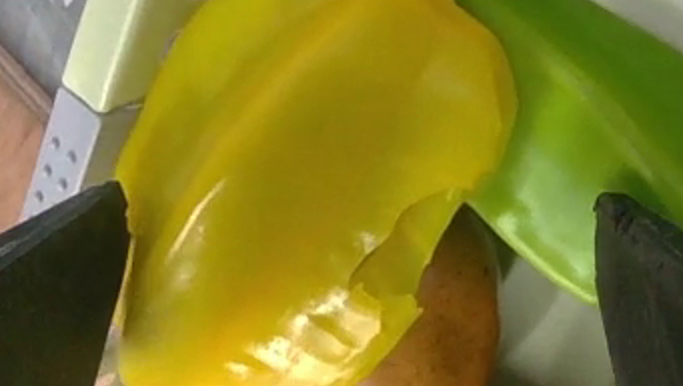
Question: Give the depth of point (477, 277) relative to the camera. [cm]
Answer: 18.3

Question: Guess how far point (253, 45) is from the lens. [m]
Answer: 0.134

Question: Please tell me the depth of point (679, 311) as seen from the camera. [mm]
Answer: 105

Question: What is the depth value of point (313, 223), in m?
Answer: 0.134

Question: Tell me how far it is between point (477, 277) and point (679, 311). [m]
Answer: 0.079

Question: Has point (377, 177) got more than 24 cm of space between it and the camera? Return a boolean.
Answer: false

